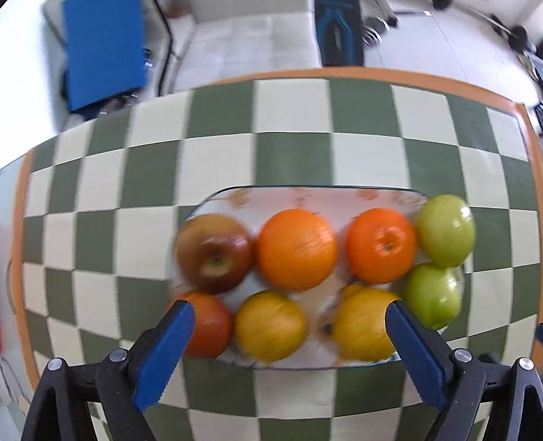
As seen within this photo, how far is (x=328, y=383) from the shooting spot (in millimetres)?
212

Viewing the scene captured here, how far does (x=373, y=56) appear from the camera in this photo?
106.1 centimetres

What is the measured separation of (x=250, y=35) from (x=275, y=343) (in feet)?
2.67

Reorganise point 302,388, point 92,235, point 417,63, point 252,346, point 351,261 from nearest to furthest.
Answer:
1. point 252,346
2. point 351,261
3. point 302,388
4. point 92,235
5. point 417,63

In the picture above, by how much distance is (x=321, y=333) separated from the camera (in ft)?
0.69

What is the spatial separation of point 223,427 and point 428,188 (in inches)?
13.67

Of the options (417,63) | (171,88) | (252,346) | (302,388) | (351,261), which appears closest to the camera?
(252,346)

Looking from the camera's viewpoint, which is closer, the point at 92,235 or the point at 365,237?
the point at 365,237

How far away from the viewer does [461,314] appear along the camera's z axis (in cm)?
20.9

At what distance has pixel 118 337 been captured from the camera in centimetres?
23.5

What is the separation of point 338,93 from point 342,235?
0.16m

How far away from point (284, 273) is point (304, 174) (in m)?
0.11

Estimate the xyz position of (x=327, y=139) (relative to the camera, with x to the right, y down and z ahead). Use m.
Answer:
(0.056, -0.084, 0.248)

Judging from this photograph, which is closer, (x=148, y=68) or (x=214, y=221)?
(x=214, y=221)

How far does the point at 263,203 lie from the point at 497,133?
337 mm

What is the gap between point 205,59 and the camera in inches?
24.72

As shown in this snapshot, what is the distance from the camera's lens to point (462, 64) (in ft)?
3.39

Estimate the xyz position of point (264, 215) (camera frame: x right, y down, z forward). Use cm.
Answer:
(-0.6, -0.5, 22.6)

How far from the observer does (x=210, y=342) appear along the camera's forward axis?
16.5cm

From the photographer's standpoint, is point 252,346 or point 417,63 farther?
point 417,63

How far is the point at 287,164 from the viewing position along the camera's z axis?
247mm

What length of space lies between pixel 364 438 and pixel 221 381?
0.18m

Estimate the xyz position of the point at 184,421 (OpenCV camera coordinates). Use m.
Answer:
(-0.106, 0.231, 0.215)
